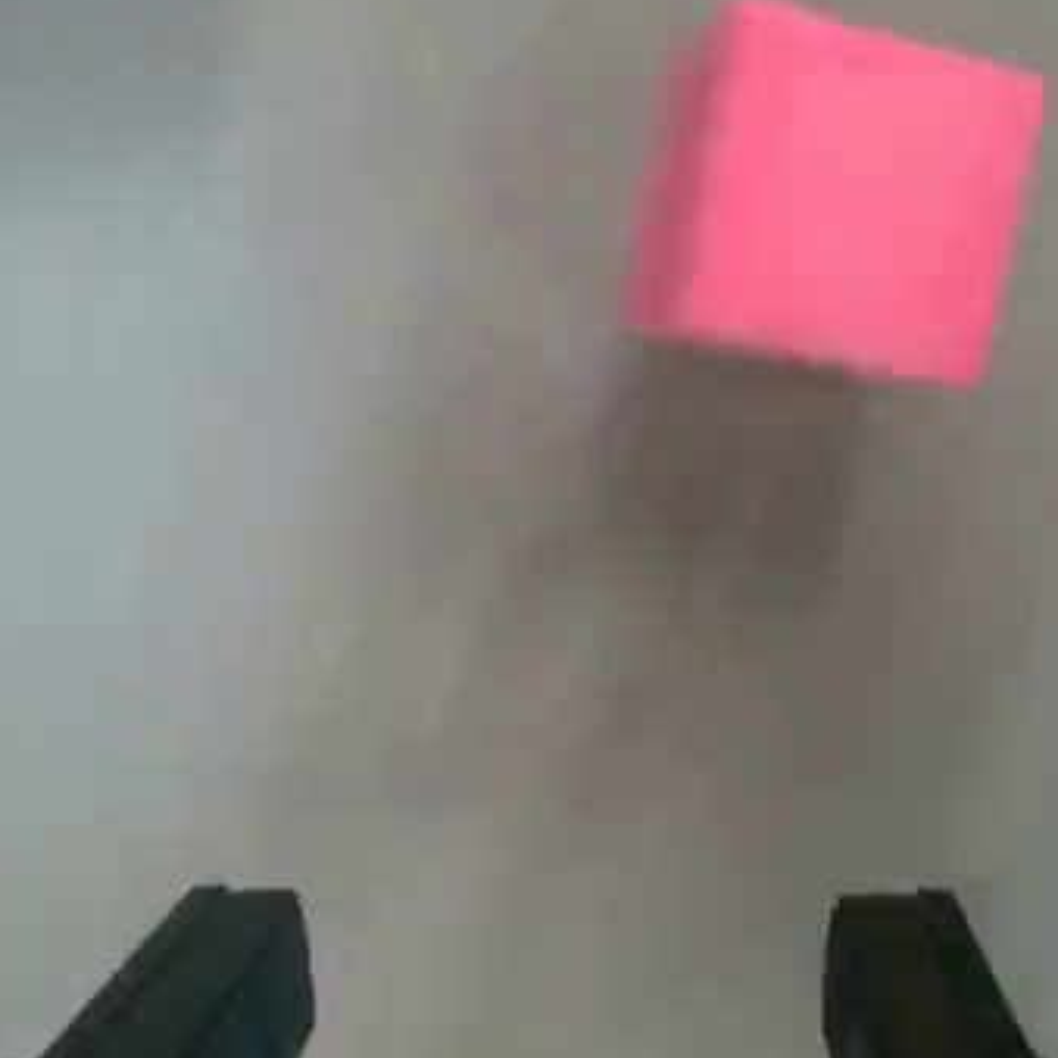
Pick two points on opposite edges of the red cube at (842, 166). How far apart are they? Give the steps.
Real span ~ 6.3 cm
Edges: (799, 359), (873, 31)
Apparent span = sqrt((873 - 799)**2 + (359 - 31)**2) = 336 px
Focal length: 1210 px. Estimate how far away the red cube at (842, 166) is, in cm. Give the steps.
Distance = focal length * real span / apparent span = 1210 * 6.3 / 336 = 22.7 cm
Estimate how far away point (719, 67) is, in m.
0.23
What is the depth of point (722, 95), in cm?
22.2
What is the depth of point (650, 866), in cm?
30.0
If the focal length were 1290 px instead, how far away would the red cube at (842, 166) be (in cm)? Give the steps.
Distance = focal length * real span / apparent span = 1290 * 6.3 / 336 = 24.2 cm
